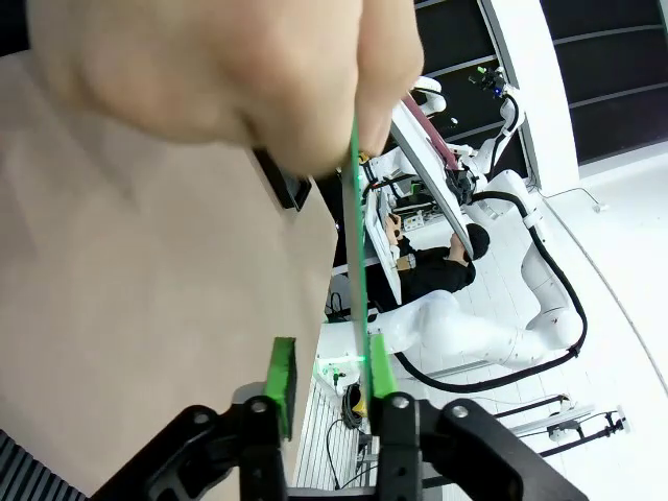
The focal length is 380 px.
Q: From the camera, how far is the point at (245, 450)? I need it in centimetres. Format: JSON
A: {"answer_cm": 8.7}
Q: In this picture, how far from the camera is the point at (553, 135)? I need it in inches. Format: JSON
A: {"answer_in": 147.6}
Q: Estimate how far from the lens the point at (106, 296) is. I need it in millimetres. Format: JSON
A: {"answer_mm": 288}
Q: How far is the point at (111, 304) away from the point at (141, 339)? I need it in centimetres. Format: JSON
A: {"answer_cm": 4.4}
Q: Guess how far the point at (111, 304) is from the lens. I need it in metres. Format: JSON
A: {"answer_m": 0.290}
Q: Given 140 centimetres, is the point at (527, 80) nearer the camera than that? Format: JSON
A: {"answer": false}
